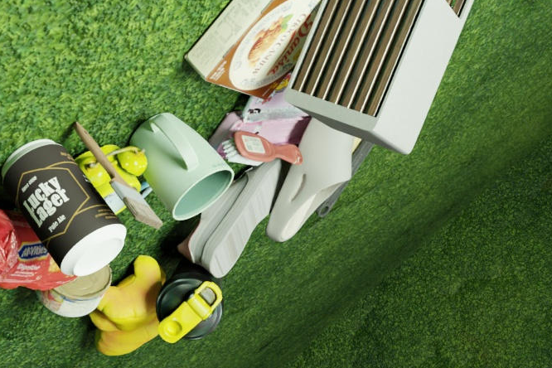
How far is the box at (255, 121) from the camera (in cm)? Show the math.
Opposite edges: (228, 161), (296, 107)
Real span across the view ≈ 11.9 cm
Span in pixels = sqrt((296 - 228)^2 + (161 - 107)^2) = 87 px
Focal length ≈ 760 px
Distance = focal length * real span / span in pixels = 760 * 11.9 / 87 = 104.0 cm
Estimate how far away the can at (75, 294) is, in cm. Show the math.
Opposite edges: (41, 302), (111, 275)
Real span across the view ≈ 9.3 cm
Span in pixels = sqrt((111 - 41)^2 + (302 - 275)^2) = 75 px
Distance = focal length * real span / span in pixels = 760 * 9.3 / 75 = 94.2 cm
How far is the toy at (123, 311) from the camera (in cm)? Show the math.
Opposite edges: (164, 273), (96, 348)
Real span across the view ≈ 15.5 cm
Span in pixels = sqrt((164 - 96)^2 + (348 - 273)^2) = 101 px
Distance = focal length * real span / span in pixels = 760 * 15.5 / 101 = 116.6 cm
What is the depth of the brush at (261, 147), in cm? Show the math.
Opposite edges: (220, 144), (302, 158)
Real span across the view ≈ 11.0 cm
Span in pixels = sqrt((302 - 220)^2 + (158 - 144)^2) = 83 px
Distance = focal length * real span / span in pixels = 760 * 11.0 / 83 = 100.7 cm
